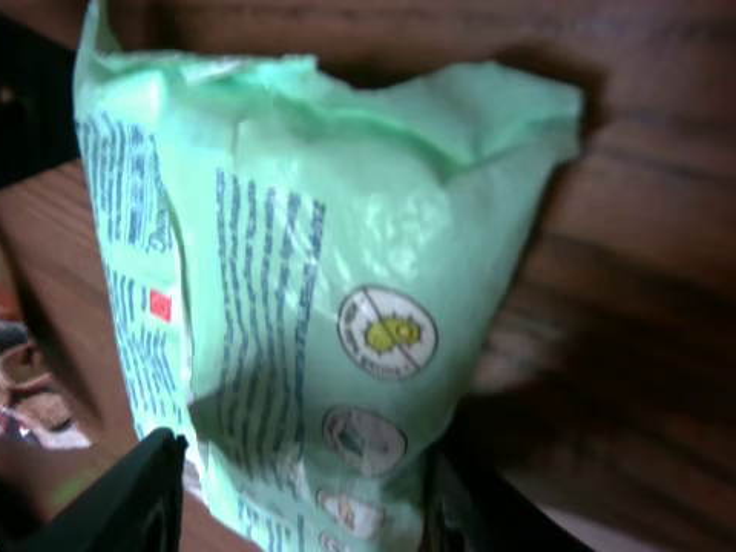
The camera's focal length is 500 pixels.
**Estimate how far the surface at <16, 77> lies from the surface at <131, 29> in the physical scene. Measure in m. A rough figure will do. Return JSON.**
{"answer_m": 0.03}

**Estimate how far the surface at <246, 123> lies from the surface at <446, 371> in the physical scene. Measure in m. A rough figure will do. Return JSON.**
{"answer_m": 0.04}

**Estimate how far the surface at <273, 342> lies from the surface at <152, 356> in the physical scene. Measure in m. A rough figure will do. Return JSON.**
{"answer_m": 0.04}

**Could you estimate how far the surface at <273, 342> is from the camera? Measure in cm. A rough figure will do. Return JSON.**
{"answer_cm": 7}

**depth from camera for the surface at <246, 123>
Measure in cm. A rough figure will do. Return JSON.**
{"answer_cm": 6}

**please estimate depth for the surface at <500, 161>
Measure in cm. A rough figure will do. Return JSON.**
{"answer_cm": 6}

